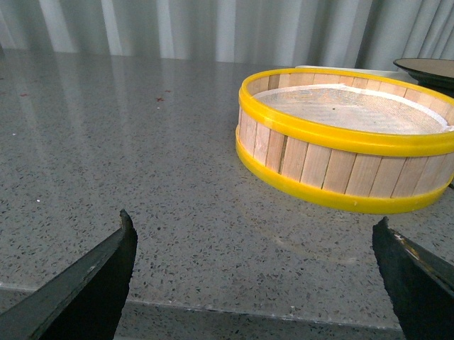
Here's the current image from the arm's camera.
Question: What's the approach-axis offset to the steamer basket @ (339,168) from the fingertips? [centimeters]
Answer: 10.7 centimeters

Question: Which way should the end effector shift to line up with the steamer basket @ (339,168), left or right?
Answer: right

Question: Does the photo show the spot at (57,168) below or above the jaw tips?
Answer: above

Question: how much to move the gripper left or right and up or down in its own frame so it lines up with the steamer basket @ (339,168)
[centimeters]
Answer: 7.5 centimeters right; 3.2 centimeters down

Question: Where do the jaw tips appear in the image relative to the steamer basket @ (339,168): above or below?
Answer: below

